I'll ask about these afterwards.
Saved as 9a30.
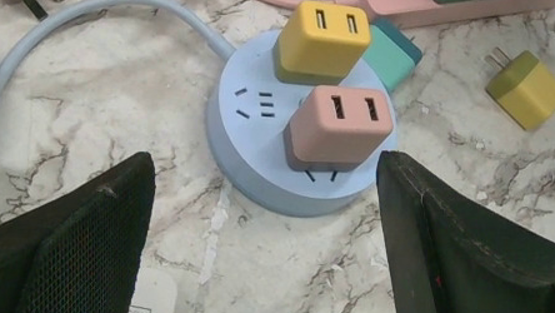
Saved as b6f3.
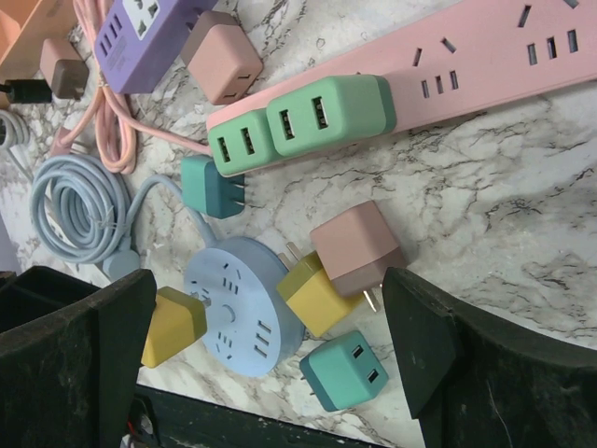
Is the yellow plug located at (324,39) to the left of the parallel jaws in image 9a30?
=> No.
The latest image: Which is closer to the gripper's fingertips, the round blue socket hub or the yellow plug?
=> The yellow plug.
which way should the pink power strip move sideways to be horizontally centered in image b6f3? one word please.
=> Left.
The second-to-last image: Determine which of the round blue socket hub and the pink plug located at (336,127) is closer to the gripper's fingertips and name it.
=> The pink plug.
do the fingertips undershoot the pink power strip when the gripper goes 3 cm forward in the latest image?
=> Yes.
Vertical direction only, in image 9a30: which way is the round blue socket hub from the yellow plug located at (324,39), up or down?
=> Down.
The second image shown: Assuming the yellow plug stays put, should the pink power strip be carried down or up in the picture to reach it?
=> Down.
